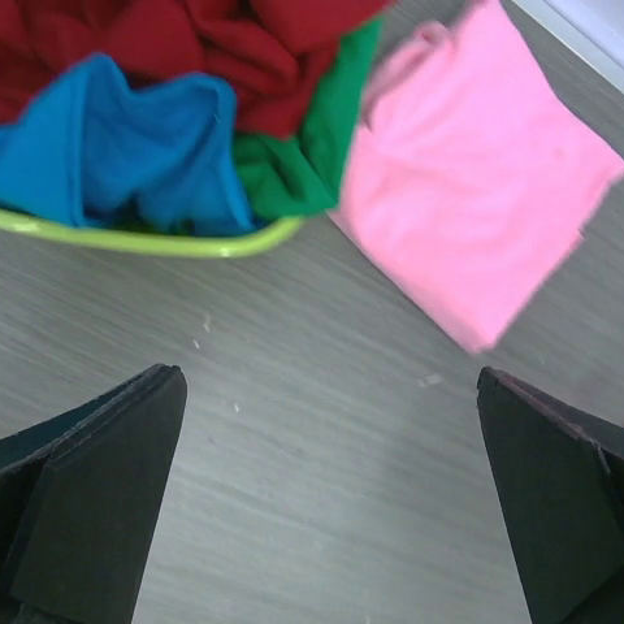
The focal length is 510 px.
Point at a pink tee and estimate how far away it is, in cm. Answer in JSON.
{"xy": [475, 185], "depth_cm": 39.7}
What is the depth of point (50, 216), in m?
0.256
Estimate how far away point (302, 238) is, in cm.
39.1
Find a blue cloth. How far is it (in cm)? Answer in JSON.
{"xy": [99, 148], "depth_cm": 25.6}
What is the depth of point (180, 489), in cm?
36.9
